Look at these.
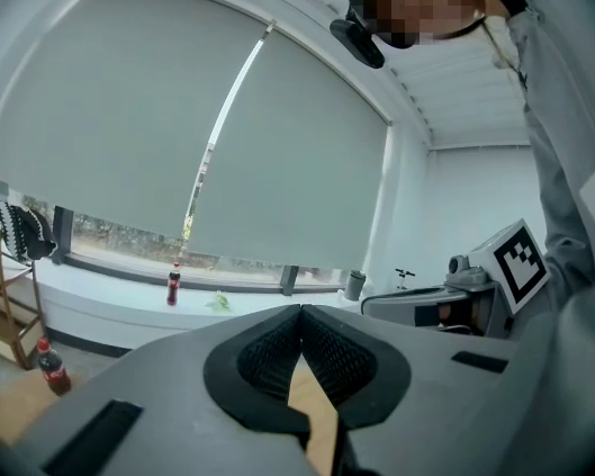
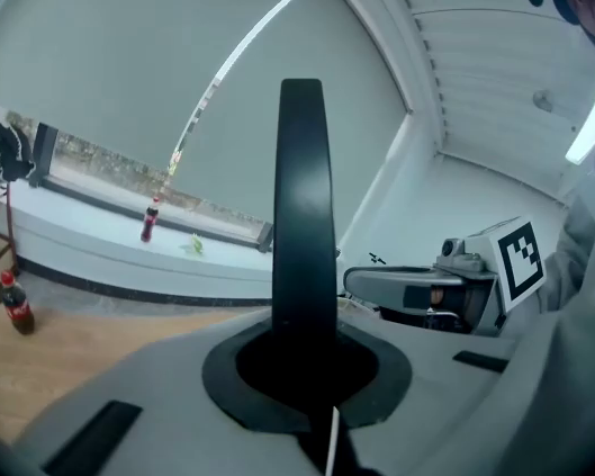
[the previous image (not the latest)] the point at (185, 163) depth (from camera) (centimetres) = 84.5
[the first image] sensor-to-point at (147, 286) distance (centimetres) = 87.4
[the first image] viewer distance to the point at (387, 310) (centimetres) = 14.6
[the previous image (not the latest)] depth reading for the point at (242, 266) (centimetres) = 135.0
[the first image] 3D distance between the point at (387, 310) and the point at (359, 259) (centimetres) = 190.1
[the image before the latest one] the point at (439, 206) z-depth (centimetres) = 228.7
